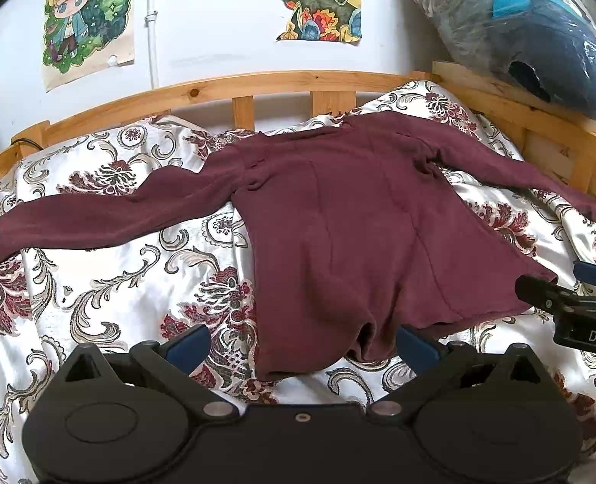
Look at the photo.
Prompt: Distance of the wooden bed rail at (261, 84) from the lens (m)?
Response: 0.583 metres

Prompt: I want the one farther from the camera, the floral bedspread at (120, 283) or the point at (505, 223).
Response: The point at (505, 223)

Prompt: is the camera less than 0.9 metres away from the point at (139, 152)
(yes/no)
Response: Yes

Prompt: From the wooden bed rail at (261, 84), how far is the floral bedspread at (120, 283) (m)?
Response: 0.519 metres

